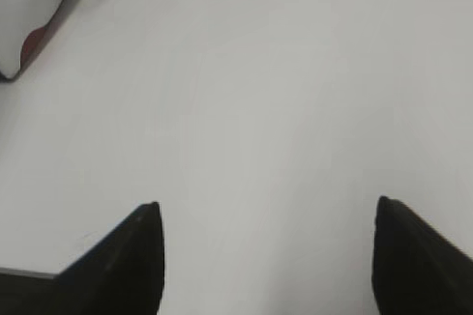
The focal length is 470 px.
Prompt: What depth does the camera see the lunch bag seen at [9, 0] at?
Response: 0.420 metres

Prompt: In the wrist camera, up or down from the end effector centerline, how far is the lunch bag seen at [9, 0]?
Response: 0.008 metres up

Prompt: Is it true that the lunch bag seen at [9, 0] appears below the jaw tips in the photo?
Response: no

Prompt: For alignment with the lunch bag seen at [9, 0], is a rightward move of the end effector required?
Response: no

